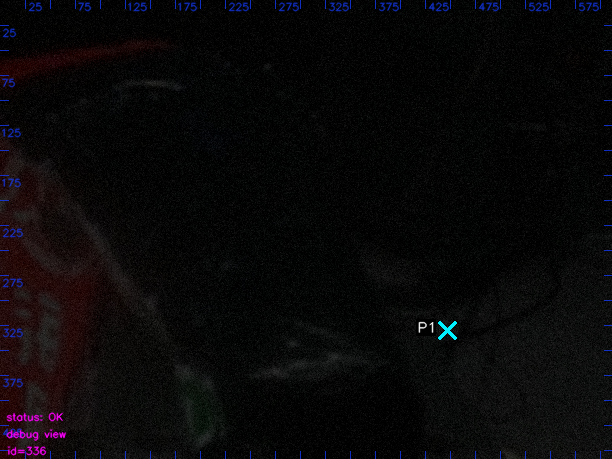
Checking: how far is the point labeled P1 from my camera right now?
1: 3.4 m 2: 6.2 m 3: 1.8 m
3: 1.8 m
